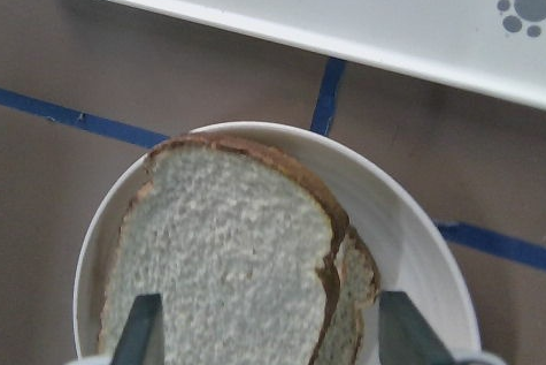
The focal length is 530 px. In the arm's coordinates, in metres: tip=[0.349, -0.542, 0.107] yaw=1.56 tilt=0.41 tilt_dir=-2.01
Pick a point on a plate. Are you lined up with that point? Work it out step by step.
Plate: at (409, 251)
Where the gripper would land: (313, 276)
Error right in the picture ≈ 0.035 m
Error up in the picture ≈ 0.006 m
Picture right, in the arm's axes = (cos(yaw), sin(yaw)) = (cos(1.56), sin(1.56)) = (0.011, 1.000)
Picture up, in the arm's axes = (-sin(yaw), cos(yaw)) = (-1.000, 0.011)
Move = error right · picture right + error up · picture up = 0.035 · (0.011, 1.000) + 0.006 · (-1.000, 0.011) = (-0.006, 0.035) m
Target = tip + move = (0.349, -0.542) + (-0.006, 0.035) = (0.343, -0.507) m
Distance to move = √((-0.006)² + 0.035²) = 0.036 m
Lined up (within 0.02 m)? 0.036 ≥ 0.02, so no
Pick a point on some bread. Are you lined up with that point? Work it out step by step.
Bread: at (262, 270)
Where the gripper would land: (313, 276)
Error right in the picture ≈ -0.022 m
Error up in the picture ≈ 0.001 m
Picture right, in the arm's axes = (cos(yaw), sin(yaw)) = (cos(1.56), sin(1.56)) = (0.011, 1.000)
Picture up, in the arm's axes = (-sin(yaw), cos(yaw)) = (-1.000, 0.011)
Move = error right · picture right + error up · picture up = -0.022 · (0.011, 1.000) + 0.001 · (-1.000, 0.011) = (-0.001, -0.022) m
Target = tip + move = (0.349, -0.542) + (-0.001, -0.022) = (0.348, -0.564) m
Distance to move = √((-0.001)² + (-0.022)²) = 0.022 m
Lined up (within 0.02 m)? 0.022 ≥ 0.02, so no
